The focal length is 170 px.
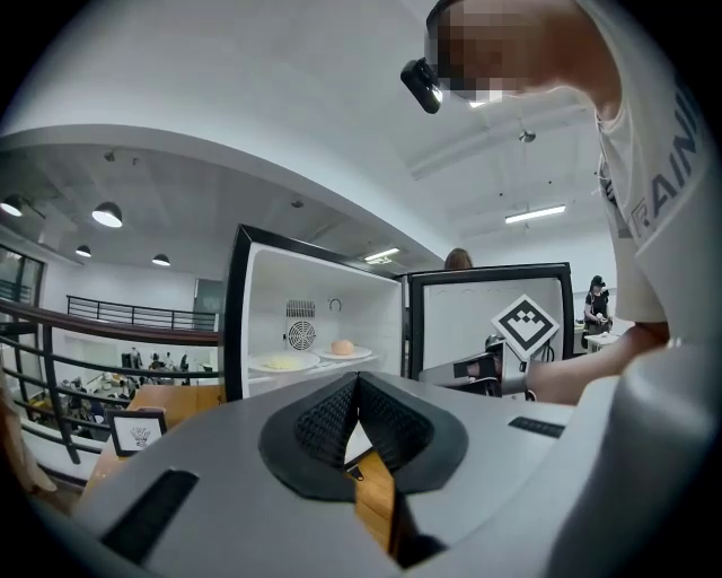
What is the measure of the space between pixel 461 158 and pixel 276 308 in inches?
121.43

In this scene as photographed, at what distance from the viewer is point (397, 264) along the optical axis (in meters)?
5.230

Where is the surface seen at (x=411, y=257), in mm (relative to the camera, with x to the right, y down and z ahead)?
(1557, -937, 4792)

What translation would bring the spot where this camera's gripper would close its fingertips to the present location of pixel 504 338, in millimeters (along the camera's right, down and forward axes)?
(160, 1, 45)

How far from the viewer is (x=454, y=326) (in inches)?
14.50

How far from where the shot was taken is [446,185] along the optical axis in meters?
2.658

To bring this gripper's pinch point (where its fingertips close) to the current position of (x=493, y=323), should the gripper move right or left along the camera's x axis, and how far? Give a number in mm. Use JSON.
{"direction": "right", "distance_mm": 158}

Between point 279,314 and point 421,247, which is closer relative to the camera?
point 279,314

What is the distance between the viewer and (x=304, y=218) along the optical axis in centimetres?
312.5

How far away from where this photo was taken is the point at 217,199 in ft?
7.119

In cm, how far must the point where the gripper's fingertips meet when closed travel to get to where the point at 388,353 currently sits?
37.0

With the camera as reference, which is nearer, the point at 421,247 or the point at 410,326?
the point at 410,326

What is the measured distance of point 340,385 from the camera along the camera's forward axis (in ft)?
0.293

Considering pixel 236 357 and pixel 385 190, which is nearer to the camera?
pixel 236 357

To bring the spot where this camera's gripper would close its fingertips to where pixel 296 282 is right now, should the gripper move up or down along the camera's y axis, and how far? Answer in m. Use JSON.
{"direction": "up", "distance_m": 0.071}

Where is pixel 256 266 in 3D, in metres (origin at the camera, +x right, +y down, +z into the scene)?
(-0.170, -0.039, 0.262)

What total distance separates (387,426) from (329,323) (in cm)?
46.8

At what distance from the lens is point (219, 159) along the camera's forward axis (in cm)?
81.3

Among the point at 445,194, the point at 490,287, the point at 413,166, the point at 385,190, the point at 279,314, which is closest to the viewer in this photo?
the point at 490,287

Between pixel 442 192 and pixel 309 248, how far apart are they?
3585mm

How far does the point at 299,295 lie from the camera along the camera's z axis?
46.1 centimetres

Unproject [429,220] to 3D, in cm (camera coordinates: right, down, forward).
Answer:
(129.9, -126.2, 283.9)

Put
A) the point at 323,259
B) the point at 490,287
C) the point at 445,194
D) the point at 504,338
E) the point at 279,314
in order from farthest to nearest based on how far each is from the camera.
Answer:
the point at 445,194 > the point at 279,314 > the point at 490,287 > the point at 323,259 > the point at 504,338

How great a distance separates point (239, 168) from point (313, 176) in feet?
1.856

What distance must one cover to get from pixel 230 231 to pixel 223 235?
257 millimetres

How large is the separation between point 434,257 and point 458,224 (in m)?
1.665

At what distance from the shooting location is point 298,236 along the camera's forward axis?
3.772 metres
